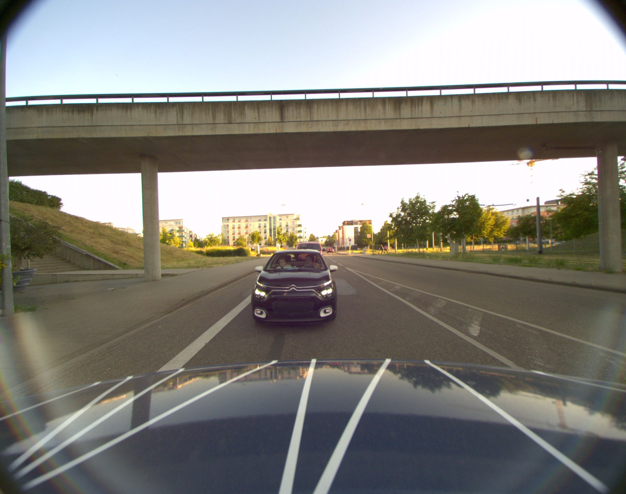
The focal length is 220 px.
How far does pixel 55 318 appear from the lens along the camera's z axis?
17.1ft

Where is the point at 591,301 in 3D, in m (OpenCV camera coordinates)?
(7.77, 1.45, 6.16)

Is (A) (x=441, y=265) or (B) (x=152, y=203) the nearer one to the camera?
(B) (x=152, y=203)

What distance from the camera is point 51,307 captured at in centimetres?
612

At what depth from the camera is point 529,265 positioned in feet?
45.2

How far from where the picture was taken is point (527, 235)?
28802 mm

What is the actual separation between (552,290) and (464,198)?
557 inches

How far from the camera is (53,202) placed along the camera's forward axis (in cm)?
2009

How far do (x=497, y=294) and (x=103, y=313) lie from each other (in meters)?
11.5

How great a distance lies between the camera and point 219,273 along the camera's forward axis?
13.0 metres

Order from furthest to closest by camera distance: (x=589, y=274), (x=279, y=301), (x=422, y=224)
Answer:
1. (x=422, y=224)
2. (x=589, y=274)
3. (x=279, y=301)

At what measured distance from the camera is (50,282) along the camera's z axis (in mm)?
11209

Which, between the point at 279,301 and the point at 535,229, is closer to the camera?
the point at 279,301

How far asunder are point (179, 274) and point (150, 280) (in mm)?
3292

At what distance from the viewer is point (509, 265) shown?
14.1 metres

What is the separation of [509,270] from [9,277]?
63.1 feet

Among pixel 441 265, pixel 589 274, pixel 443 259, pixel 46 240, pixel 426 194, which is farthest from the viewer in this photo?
pixel 426 194

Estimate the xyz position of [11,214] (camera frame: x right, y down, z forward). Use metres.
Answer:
(-20.96, -2.41, 15.23)

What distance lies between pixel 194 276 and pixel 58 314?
630cm

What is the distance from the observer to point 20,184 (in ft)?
57.6

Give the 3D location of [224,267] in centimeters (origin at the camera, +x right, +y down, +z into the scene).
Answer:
(-681, 137, 1664)

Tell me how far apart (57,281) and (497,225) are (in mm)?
62157

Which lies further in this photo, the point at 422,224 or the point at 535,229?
the point at 535,229
